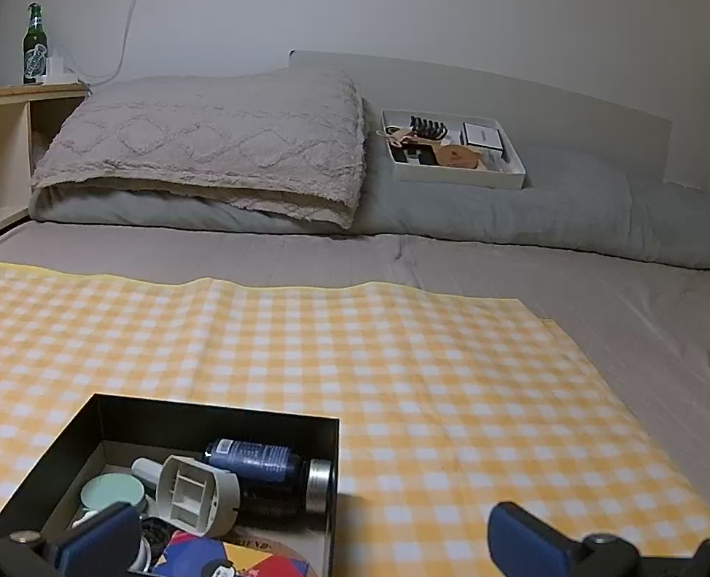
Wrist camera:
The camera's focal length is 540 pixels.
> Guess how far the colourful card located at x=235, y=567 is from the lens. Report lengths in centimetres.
Approximately 28.8 cm.
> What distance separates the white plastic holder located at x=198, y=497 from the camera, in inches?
The depth is 13.5 in.
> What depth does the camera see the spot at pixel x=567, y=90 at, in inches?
The camera is 56.5 in from the spot at pixel x=567, y=90.
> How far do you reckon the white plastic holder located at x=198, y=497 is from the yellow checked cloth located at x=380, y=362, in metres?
0.321 m or so.
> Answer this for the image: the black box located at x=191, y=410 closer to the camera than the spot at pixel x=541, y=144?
yes
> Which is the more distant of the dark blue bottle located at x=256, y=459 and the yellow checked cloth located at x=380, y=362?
the yellow checked cloth
